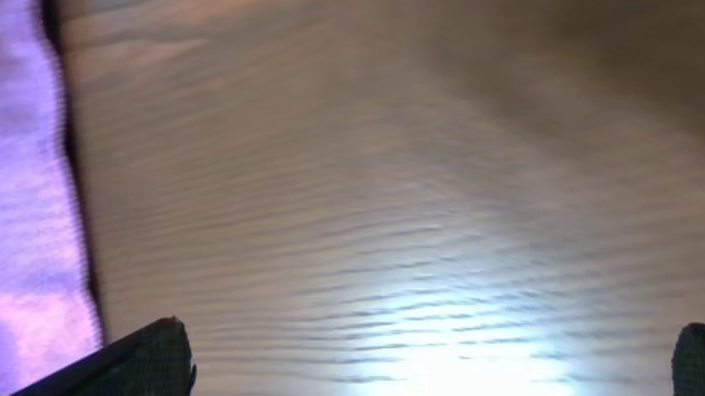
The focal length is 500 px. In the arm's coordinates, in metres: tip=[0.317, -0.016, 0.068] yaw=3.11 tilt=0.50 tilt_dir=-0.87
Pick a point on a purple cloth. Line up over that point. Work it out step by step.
Purple cloth: at (19, 325)
Going straight down, the gripper lands at: (509, 267)
Error right in the picture ≈ -0.251 m
Error up in the picture ≈ -0.051 m
Picture right, in the arm's axes = (cos(yaw), sin(yaw)) = (cos(3.11), sin(3.11)) = (-1.000, 0.032)
Picture up, in the arm's axes = (-sin(yaw), cos(yaw)) = (-0.032, -1.000)
Move = error right × picture right + error up × picture up = -0.251 × (-1.000, 0.032) + (-0.051) × (-0.032, -1.000) = (0.253, 0.043) m
Target = tip + move = (0.317, -0.016) + (0.253, 0.043) = (0.570, 0.027) m
Length of the move = √(0.253² + 0.043²) = 0.257 m
Lined up before the move (within 0.02 m)? 0.257 ≥ 0.02, so no
